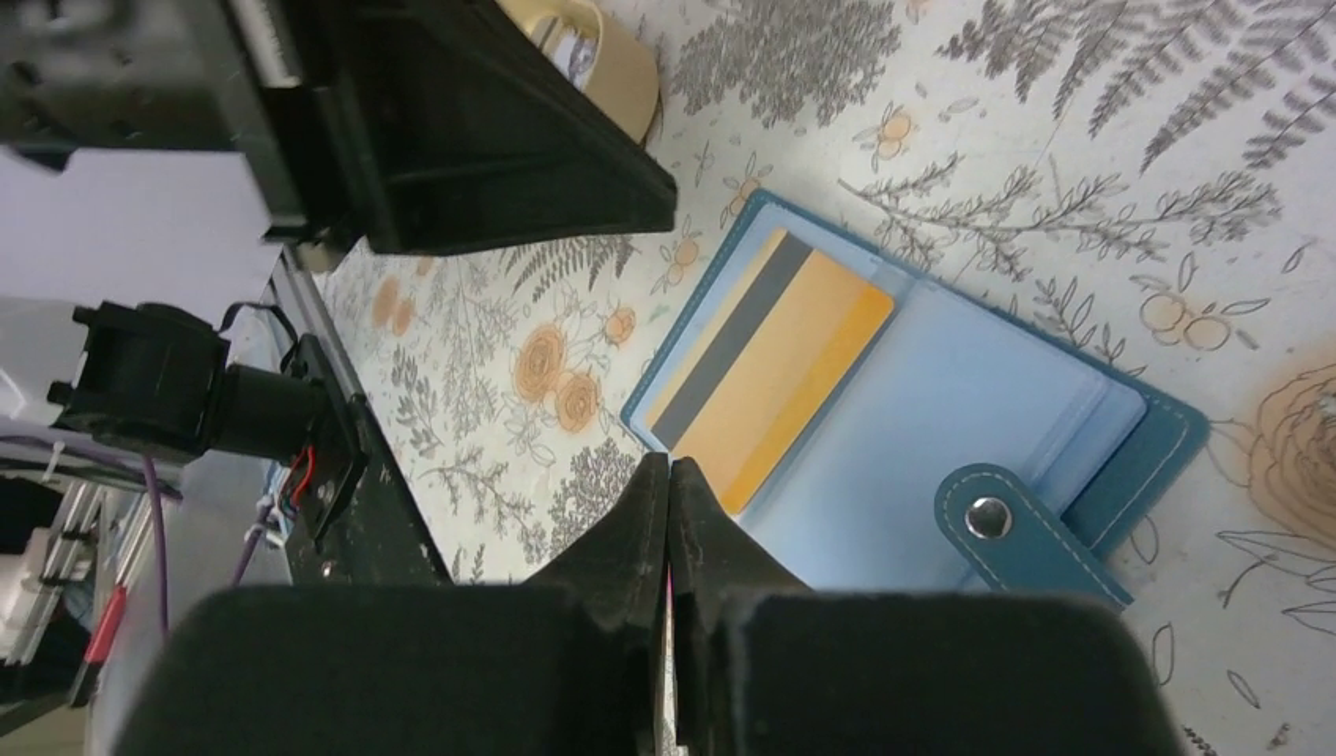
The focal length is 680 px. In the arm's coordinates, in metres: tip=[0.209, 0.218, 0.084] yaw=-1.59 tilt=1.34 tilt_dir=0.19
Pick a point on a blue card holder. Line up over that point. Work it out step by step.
Blue card holder: at (980, 432)
Spot straight below the gripper: (828, 513)
Gap right in the picture ~ 0.046 m
Gap up in the picture ~ 0.015 m
Picture right, in the arm's axes = (cos(yaw), sin(yaw)) = (cos(-1.59), sin(-1.59)) = (-0.019, -1.000)
Picture up, in the arm's axes = (-sin(yaw), cos(yaw)) = (1.000, -0.019)
Move = gap right * picture right + gap up * picture up = 0.046 * (-0.019, -1.000) + 0.015 * (1.000, -0.019) = (0.014, -0.046) m
Target = tip + move = (0.209, 0.218) + (0.014, -0.046) = (0.223, 0.172) m
Distance to move = sqrt(0.014**2 + (-0.046)**2) = 0.048 m
Already lined up (within 0.02 m)? 0.048 >= 0.02, so no
